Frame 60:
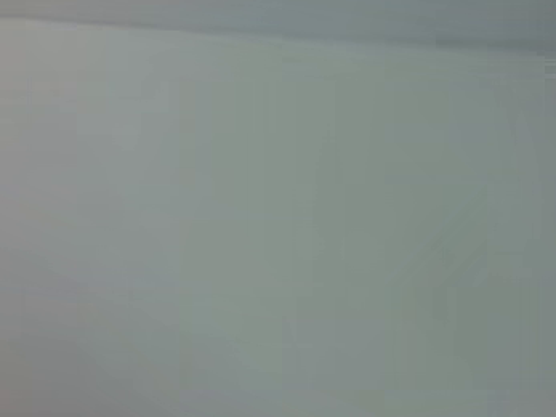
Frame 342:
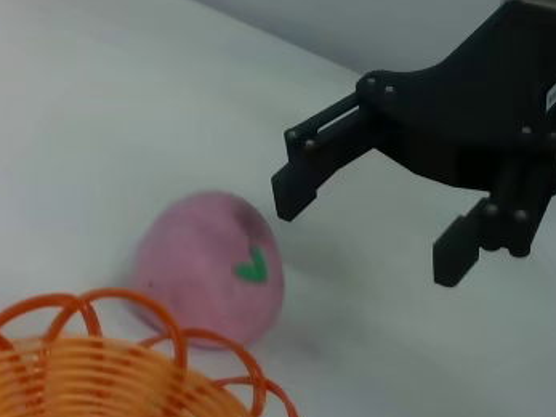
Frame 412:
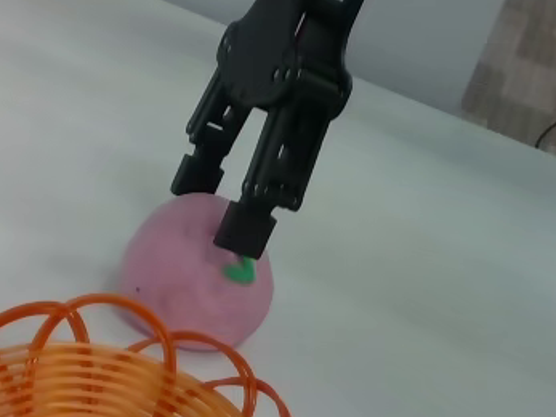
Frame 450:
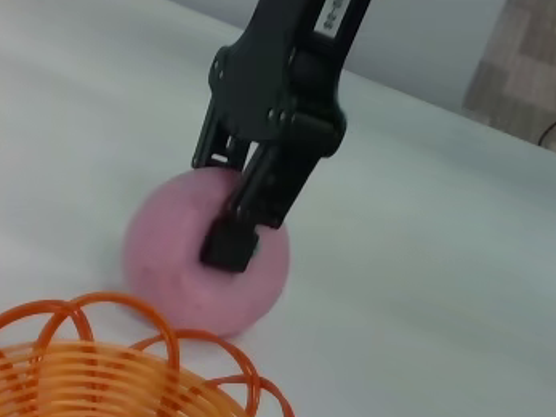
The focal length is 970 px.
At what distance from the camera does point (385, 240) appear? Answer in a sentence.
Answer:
It's roughly 0.512 m from the lens.
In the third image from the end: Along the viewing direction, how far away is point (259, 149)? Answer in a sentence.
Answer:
The camera is 0.568 m from point (259, 149).
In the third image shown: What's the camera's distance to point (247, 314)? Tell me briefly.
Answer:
Approximately 0.361 m.
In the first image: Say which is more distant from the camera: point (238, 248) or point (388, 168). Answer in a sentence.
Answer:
Point (388, 168) is more distant.
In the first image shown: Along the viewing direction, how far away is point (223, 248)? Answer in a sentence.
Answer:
It's about 0.364 m away.
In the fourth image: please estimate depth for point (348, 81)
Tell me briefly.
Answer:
Estimated at 0.753 m.
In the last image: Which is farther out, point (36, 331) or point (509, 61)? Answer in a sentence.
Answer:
Point (509, 61) is more distant.
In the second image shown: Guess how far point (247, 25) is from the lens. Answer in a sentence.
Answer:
Its depth is about 0.805 m.
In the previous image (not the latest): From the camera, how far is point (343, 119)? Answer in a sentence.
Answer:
The camera is 0.672 m from point (343, 119).
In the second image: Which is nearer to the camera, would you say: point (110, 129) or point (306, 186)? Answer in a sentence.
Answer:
Pretty sure it's point (306, 186).
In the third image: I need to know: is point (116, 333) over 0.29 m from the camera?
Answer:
Yes.
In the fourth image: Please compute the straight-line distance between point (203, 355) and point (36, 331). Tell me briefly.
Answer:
roughly 0.063 m
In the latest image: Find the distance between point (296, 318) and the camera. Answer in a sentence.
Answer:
Point (296, 318) sits about 0.414 m away.
